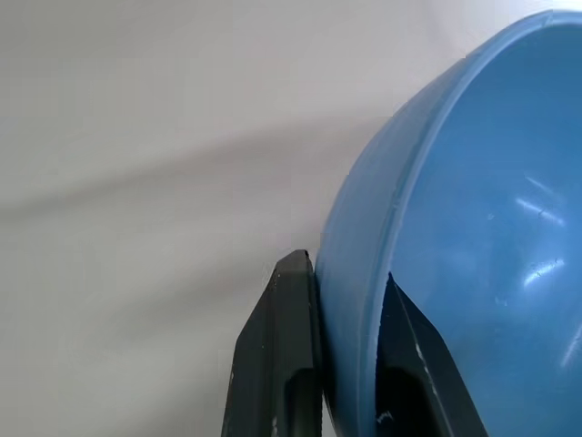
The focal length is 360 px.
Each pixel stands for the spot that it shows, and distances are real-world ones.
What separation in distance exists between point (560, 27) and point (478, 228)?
0.08 metres

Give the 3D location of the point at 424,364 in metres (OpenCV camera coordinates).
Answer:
(0.023, 0.025, 0.060)

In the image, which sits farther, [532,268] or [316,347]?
[532,268]

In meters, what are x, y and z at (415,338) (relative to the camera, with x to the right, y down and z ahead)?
(0.023, 0.021, 0.064)

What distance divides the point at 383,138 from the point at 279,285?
3.6cm

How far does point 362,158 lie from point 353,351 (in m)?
0.04

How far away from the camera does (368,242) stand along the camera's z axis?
0.194ft

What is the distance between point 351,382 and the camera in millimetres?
61

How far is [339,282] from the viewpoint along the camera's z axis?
6.6cm

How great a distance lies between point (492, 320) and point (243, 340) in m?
0.12

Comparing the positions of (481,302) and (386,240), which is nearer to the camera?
(386,240)

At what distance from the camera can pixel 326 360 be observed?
0.07 m

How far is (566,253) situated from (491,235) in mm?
36

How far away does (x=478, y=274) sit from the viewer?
141 mm

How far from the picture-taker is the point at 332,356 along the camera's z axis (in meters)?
0.07

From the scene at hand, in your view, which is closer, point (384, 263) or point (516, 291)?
point (384, 263)

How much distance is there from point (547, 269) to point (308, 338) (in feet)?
0.44

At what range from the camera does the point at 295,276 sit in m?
0.07

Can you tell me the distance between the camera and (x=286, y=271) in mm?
76

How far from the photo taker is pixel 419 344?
6.3cm

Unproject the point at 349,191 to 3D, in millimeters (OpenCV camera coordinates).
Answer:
(13, -6, 73)
